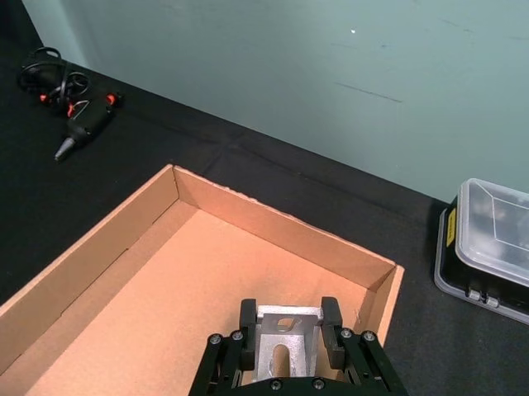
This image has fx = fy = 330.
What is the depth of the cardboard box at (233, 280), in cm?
20.8
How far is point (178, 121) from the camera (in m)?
0.387
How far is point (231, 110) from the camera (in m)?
0.754
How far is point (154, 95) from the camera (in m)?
0.422
